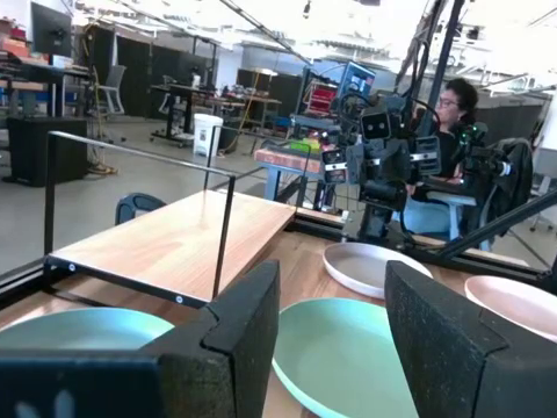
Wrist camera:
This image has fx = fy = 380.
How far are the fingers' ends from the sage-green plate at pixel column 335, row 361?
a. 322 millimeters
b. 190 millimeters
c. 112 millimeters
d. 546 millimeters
a.
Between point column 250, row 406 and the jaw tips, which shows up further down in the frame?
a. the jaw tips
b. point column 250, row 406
b.
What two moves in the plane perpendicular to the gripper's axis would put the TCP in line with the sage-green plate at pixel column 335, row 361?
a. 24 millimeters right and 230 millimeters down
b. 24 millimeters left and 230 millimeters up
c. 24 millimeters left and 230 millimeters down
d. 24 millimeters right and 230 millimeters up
a.
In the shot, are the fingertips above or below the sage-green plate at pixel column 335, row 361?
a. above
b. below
a.
